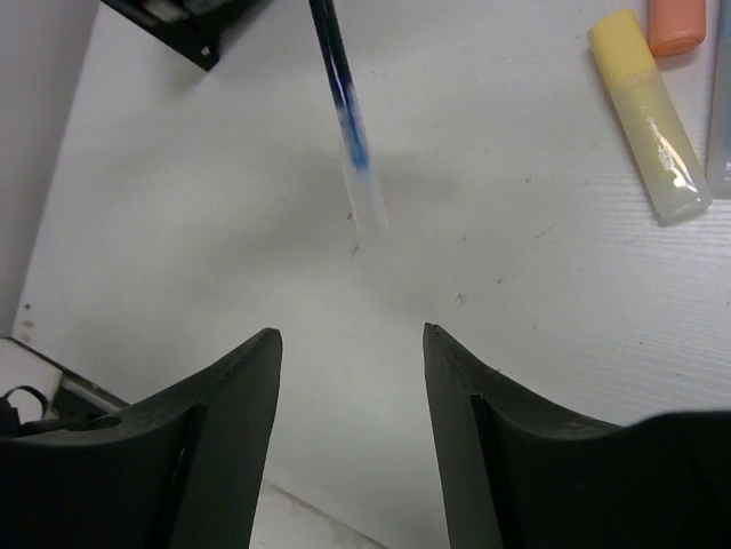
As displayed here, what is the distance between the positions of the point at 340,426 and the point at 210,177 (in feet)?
0.886

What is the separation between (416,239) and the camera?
30.4 cm

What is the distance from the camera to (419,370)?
286 millimetres

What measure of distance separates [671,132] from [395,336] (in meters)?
0.189

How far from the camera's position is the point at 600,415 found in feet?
0.751

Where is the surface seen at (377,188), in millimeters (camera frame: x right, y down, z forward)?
(7, -65, 328)

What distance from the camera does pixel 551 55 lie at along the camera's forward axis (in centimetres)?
27.5

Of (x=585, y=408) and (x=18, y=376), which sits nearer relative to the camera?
(x=585, y=408)

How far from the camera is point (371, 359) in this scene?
0.306m

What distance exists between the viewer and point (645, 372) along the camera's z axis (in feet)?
0.728

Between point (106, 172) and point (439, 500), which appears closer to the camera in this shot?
point (439, 500)

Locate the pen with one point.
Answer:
[340, 109]

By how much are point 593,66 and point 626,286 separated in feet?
0.428

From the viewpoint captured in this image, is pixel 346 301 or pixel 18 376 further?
pixel 18 376

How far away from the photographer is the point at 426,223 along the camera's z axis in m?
0.301

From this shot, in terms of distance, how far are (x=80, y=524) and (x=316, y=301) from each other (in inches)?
11.38

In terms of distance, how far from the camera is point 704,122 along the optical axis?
22.6 centimetres

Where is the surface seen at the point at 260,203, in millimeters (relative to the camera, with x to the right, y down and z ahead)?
(-93, -65, 391)
